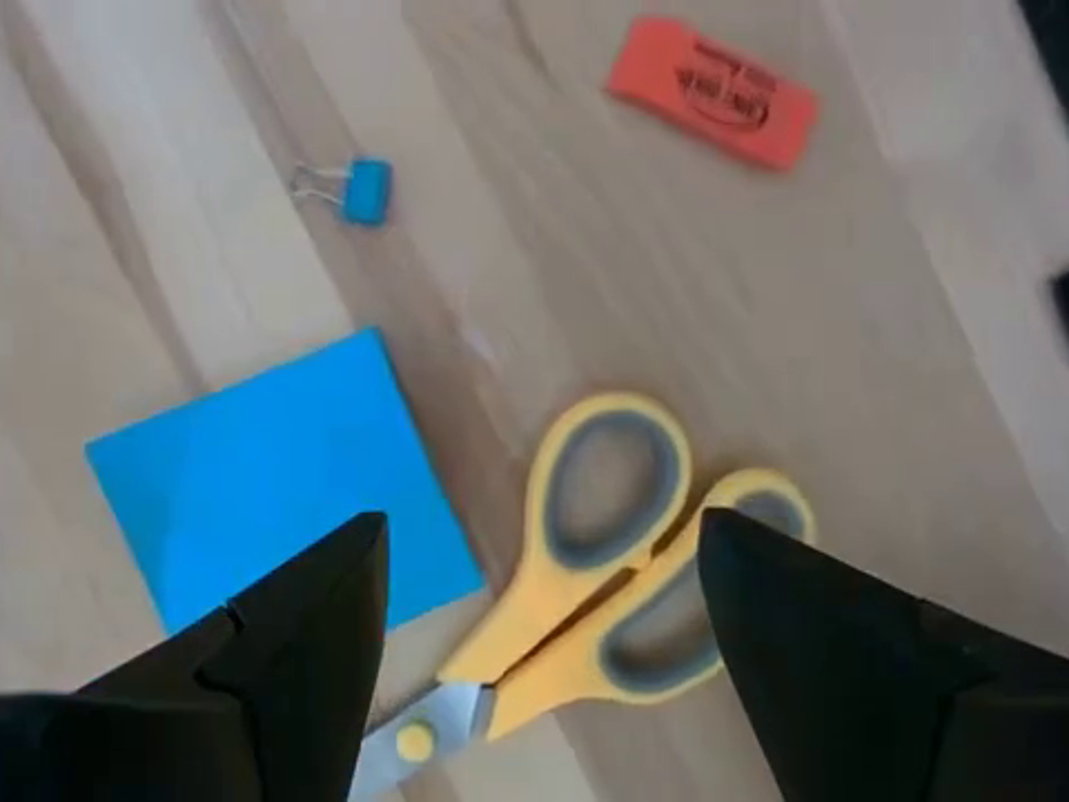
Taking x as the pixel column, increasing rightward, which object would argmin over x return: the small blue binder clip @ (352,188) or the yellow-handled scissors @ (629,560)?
the small blue binder clip
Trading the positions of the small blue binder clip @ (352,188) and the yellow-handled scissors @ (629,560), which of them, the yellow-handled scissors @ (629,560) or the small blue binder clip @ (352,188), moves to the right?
the small blue binder clip
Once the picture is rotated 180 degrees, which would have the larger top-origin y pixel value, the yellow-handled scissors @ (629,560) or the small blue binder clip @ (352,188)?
the small blue binder clip
